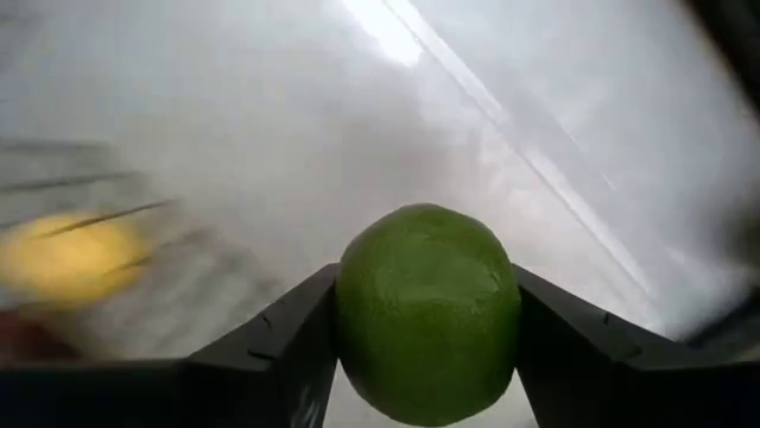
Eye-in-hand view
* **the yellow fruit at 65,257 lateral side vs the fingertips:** Left.
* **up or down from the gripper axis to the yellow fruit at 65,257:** Down.
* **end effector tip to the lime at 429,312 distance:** 3 centimetres.
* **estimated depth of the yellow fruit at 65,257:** 19 centimetres.
